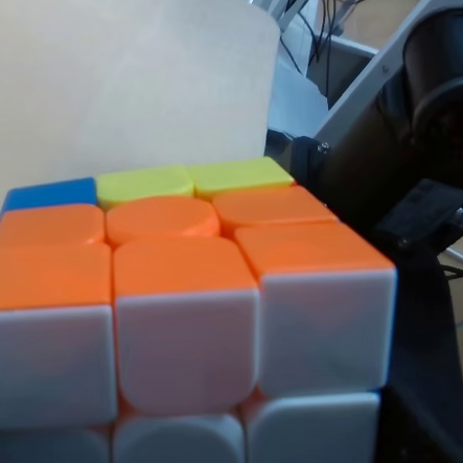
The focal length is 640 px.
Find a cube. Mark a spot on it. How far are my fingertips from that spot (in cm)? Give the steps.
Where the fingertips would meet: at (171, 361), depth ≈ 12.0 cm
Cube: at (186, 291), depth ≈ 7.6 cm
Forward = object depth − fingertip depth = 7.6 − 12.0 = -4.4 cm
Right of the fingertips ≈ 0.0 cm
Down from the fingertips ≈ -1.9 cm
Total distance = √(forward² + right² + down²) = √((-4.4)² + 0.0² + (-1.9)²) = 4.8 cm
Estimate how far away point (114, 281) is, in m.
0.080
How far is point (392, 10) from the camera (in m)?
2.271
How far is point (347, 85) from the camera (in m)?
1.266
